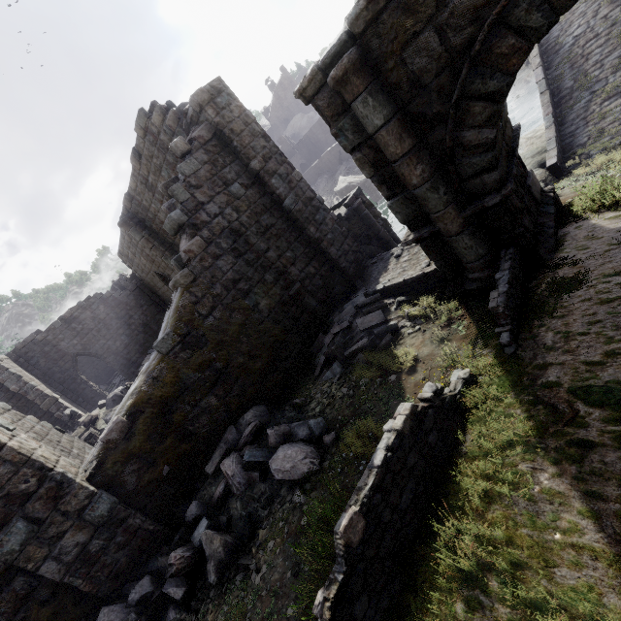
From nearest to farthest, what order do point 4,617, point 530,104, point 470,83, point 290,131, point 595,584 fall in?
point 595,584 → point 470,83 → point 4,617 → point 530,104 → point 290,131

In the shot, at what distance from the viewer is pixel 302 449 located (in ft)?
19.5

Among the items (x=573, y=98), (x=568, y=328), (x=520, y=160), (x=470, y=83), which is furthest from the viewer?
(x=573, y=98)

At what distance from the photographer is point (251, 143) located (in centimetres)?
927

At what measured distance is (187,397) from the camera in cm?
746

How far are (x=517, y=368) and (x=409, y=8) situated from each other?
5.35 m

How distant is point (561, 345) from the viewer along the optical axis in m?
4.27

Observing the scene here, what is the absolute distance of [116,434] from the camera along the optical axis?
6.49 m

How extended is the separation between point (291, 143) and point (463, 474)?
6122 cm

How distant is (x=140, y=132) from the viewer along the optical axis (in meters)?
10.8

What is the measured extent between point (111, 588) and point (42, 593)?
109 centimetres

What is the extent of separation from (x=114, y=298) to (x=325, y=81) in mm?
24164

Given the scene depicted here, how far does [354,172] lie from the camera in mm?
38875

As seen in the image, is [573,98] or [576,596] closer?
[576,596]

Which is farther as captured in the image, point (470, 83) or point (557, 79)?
point (557, 79)

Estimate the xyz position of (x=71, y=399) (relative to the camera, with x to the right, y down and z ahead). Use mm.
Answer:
(-16333, 6063, 21203)

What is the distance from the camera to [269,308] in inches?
358

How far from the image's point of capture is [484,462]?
3.70 meters

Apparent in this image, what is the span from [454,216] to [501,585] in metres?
5.50

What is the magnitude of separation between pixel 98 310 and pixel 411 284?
23782mm

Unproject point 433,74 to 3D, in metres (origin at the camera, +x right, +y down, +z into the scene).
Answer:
(1.93, -3.71, 4.87)

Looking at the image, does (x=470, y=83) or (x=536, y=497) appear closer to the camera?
(x=536, y=497)

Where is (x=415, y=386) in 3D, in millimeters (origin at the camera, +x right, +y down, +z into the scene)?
(1999, 1446, 5895)
